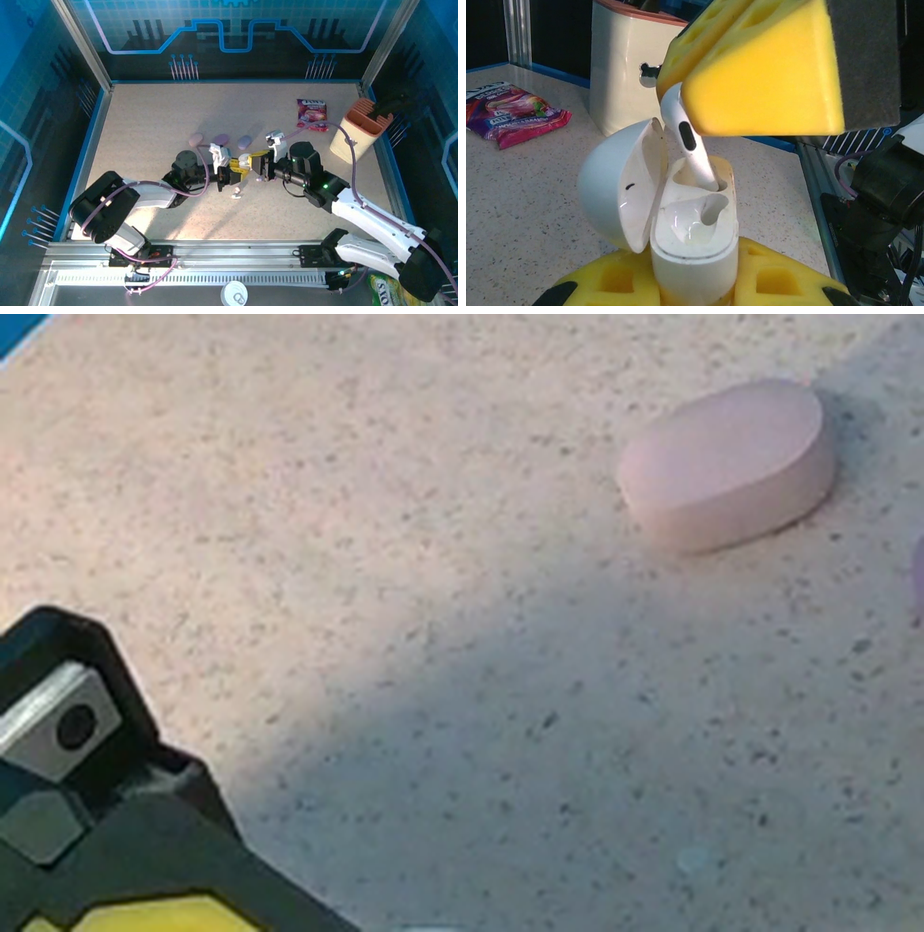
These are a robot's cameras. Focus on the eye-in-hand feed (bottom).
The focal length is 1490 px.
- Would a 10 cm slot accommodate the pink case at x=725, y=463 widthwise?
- Yes.
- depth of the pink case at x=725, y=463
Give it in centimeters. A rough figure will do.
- Approx. 40 cm.
